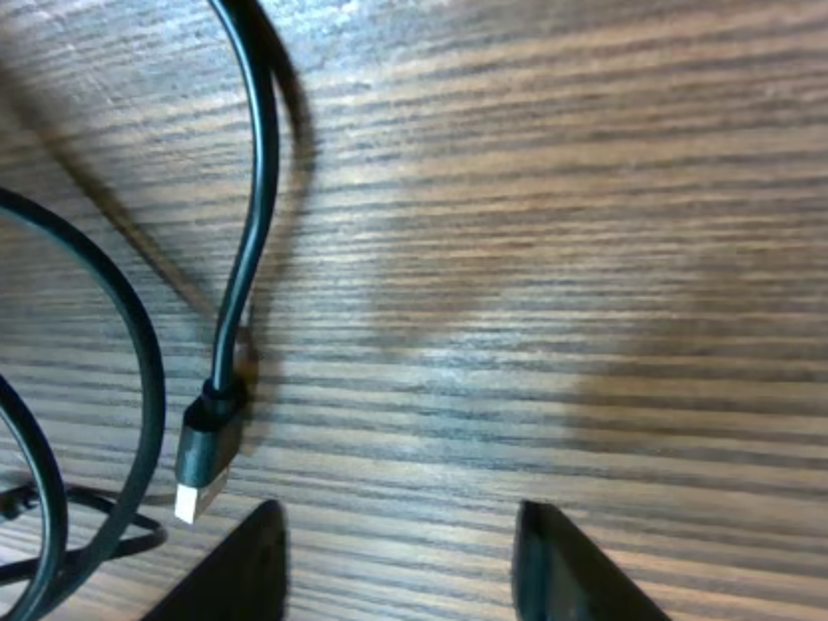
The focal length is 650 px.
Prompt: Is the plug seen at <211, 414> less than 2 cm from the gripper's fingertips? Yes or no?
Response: No

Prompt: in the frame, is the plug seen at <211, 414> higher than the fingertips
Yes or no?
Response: Yes

